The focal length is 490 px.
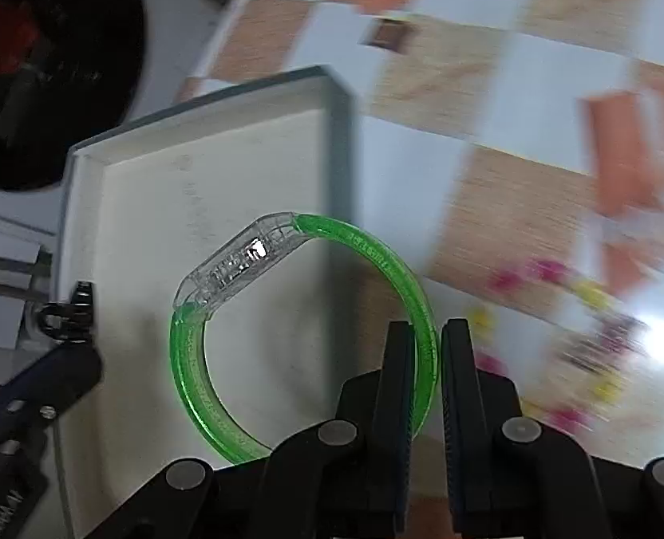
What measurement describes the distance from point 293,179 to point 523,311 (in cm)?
13.5

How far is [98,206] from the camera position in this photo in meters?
0.336

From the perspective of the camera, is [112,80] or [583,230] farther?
[112,80]

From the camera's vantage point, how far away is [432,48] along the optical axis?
0.777ft

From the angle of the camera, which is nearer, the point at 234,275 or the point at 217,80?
the point at 234,275

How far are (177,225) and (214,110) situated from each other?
0.073 m

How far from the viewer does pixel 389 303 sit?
227 millimetres

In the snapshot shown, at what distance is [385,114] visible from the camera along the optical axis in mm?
243

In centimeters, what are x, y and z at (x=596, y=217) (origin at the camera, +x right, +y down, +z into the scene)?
(11.2, -2.1, 18.7)

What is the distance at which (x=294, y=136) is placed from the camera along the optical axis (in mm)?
262

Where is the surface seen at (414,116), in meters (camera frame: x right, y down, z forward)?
(0.040, -0.077, 0.235)

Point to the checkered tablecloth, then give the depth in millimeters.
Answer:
[596,29], 196 millimeters

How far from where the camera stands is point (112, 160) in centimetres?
33.2

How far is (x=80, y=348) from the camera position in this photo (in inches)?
7.54

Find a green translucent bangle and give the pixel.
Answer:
(204, 390)

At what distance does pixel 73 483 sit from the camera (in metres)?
0.296

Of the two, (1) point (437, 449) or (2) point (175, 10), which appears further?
(2) point (175, 10)

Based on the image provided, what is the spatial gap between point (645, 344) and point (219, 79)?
29.0cm

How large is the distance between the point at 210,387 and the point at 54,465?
9.19 inches
